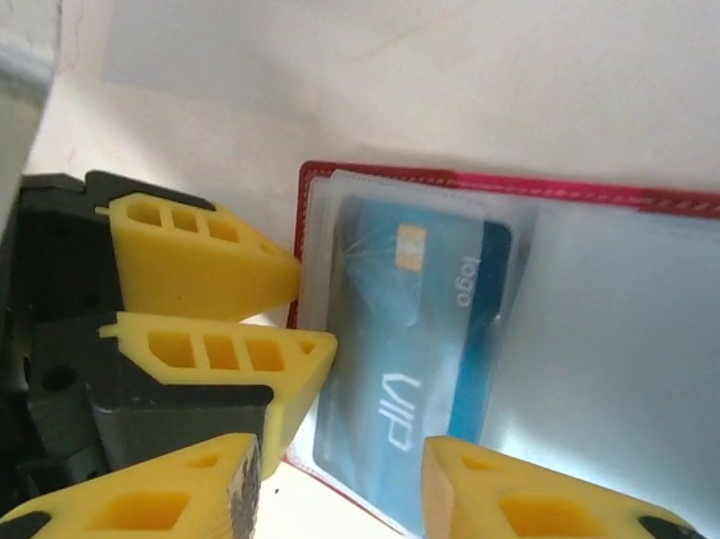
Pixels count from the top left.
- Distance of the point at (652, 94) from the lens?
- approx. 10.6 cm
- What's the range from the camera to the point at (512, 150)?
- approx. 12.6 cm
- Could you estimate how far the point at (0, 258) is from the camera?
- approx. 11.0 cm
